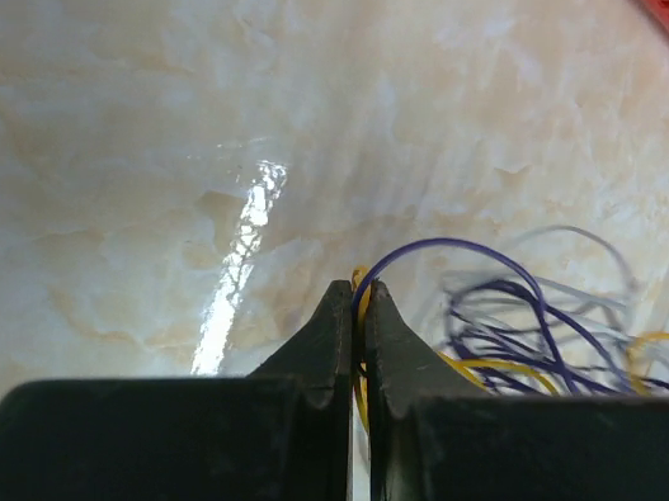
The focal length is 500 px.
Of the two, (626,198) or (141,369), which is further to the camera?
(626,198)

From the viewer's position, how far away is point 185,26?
0.161 metres

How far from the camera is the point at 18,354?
0.167 meters

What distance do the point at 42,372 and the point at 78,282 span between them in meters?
0.033

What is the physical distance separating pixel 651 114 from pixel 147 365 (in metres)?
0.334

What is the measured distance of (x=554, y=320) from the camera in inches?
12.69

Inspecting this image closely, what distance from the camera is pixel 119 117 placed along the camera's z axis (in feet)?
0.525

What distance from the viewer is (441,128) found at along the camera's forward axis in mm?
227

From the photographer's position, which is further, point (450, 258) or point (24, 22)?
point (450, 258)

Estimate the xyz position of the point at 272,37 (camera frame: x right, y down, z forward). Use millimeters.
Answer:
(-22, -77, 176)

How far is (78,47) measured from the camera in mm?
148

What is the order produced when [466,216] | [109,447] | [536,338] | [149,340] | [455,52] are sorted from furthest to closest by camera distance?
1. [536,338]
2. [466,216]
3. [455,52]
4. [149,340]
5. [109,447]

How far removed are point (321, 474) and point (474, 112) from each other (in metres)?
0.211

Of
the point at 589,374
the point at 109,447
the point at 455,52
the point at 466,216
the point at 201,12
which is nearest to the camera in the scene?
the point at 109,447

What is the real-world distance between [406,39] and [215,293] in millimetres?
130

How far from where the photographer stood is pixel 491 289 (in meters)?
0.280

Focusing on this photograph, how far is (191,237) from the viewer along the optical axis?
0.184m

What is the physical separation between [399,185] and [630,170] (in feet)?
0.638

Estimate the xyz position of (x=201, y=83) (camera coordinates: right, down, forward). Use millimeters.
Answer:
(-45, -57, 169)

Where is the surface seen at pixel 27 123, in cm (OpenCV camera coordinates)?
(-9.1, -3.8, 14.8)

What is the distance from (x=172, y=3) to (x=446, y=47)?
0.118m

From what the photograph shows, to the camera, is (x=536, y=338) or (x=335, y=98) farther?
(x=536, y=338)

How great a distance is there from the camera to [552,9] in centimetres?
24.0
